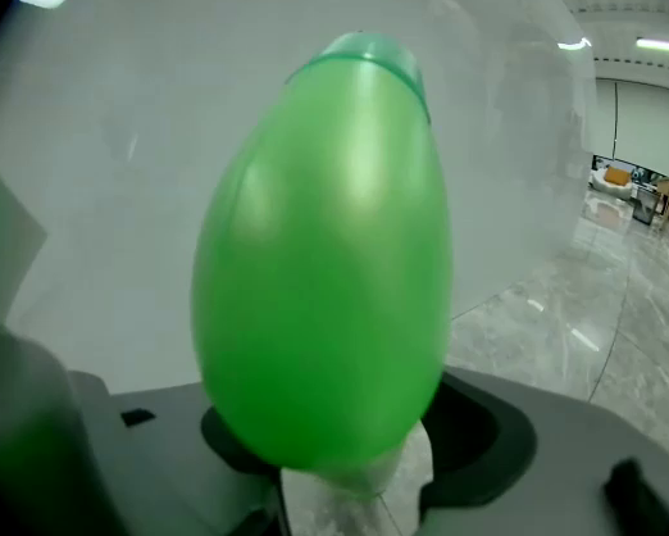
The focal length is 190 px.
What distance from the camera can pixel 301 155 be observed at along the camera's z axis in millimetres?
116

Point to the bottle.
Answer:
(327,260)

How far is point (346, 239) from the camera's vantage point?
0.110 meters

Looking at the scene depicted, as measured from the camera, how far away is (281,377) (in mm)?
104

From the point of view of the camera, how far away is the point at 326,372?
0.342ft

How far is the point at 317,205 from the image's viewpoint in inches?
4.47

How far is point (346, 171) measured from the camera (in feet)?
0.365

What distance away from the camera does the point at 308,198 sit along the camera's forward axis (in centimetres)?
11.5

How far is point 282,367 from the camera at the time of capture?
0.341 ft
